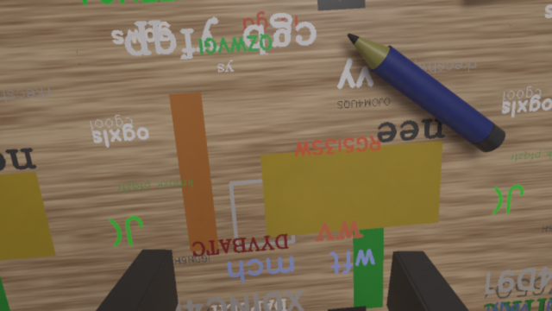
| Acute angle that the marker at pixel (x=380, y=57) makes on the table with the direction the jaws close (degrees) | 33 |
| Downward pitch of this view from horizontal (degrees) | 77 |
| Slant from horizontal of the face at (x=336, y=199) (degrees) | 0 |
